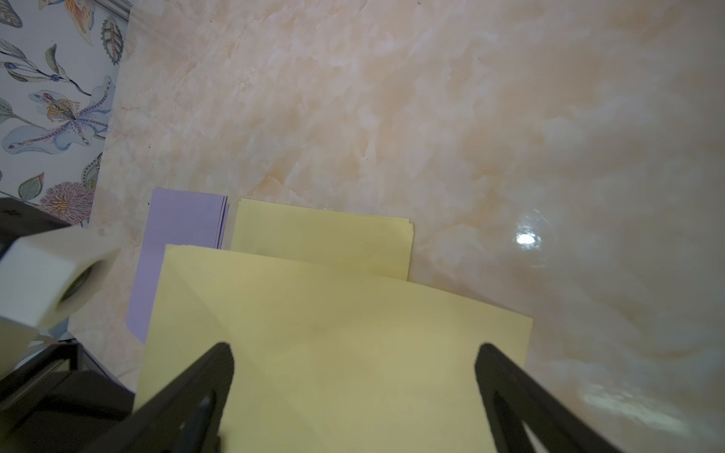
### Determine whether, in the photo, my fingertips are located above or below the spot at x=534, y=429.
Above.

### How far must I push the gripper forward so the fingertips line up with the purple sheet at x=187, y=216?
24.1 centimeters.

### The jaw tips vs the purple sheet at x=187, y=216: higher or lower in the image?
Lower.

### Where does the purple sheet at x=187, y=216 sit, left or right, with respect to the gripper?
Left.

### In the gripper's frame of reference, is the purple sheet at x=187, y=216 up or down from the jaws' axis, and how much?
Down 6.1 centimeters.

